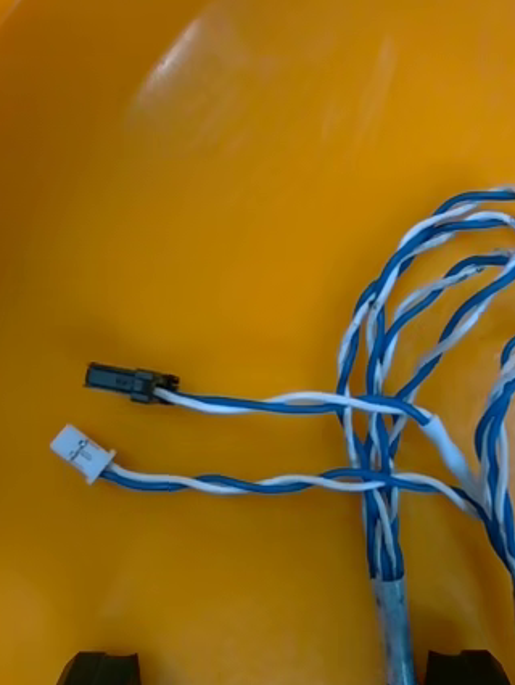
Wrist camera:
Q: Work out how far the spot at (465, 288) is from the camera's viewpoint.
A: The depth is 94 millimeters.
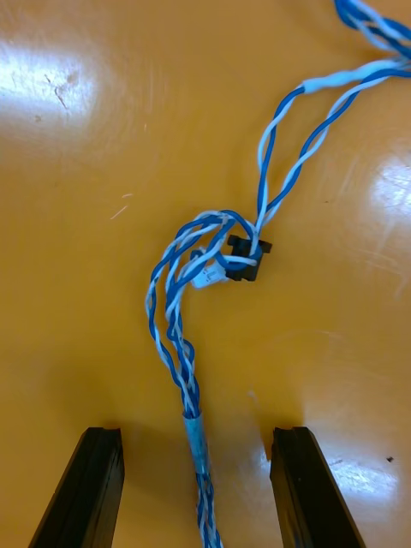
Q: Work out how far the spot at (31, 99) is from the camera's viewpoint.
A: The depth is 82 millimeters.
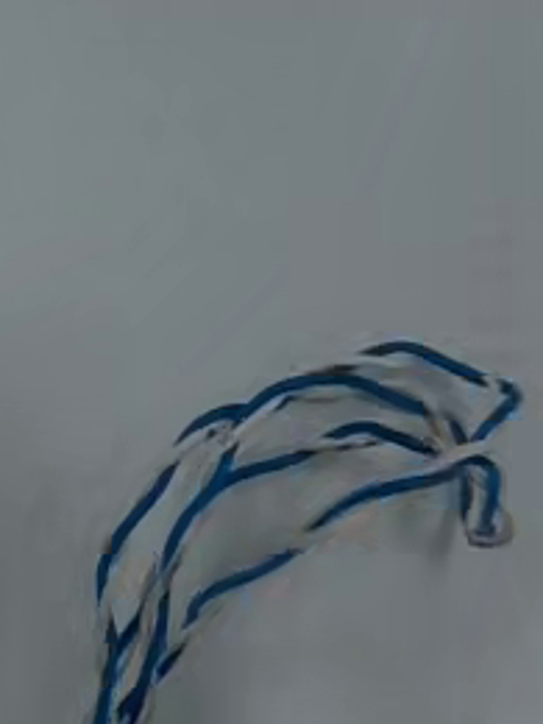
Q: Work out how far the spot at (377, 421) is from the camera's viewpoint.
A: The depth is 110 millimeters.
